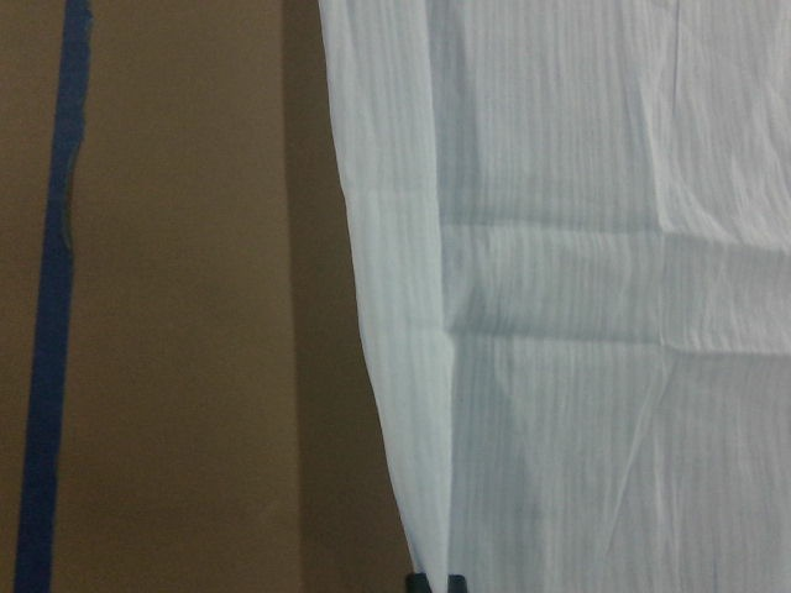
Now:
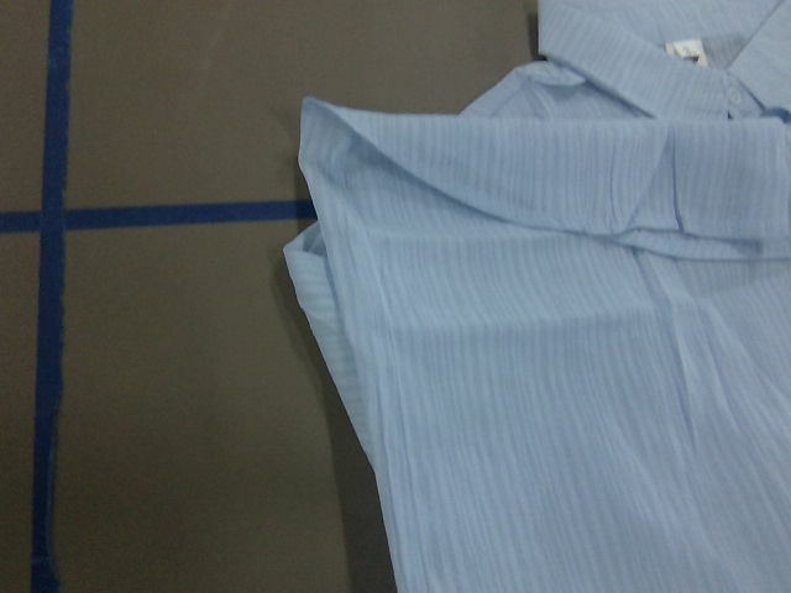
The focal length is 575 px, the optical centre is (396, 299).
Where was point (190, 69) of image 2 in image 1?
out of view
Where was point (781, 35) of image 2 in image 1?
out of view
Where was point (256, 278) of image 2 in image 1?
out of view
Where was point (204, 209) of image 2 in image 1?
out of view
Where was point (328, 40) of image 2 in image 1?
out of view
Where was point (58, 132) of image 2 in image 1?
out of view
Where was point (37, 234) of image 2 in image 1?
out of view
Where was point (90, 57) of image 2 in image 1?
out of view
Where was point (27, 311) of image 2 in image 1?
out of view
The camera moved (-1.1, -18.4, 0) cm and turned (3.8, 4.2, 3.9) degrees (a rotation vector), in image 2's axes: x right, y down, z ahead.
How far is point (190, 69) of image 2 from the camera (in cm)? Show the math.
Match in image 1: out of view, so can't triangulate
Depth ~ 27.6 cm
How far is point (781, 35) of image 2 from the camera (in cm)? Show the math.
Match in image 1: out of view, so can't triangulate
Depth ~ 35.7 cm
